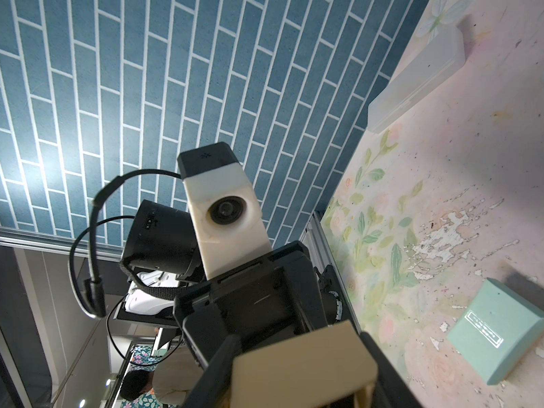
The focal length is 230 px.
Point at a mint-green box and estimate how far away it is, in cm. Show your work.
Location: (502, 323)
Edges: (468, 361), (522, 297)
Size in the image = sqrt((522 - 468)^2 + (361 - 297)^2) = 84 px
Physical size ≈ 7.9 cm
Distance = focal length * physical size / size in the image = 230 * 7.9 / 84 = 21.6 cm
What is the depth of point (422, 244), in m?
0.345
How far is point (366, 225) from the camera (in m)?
0.476
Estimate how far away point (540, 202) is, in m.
0.230
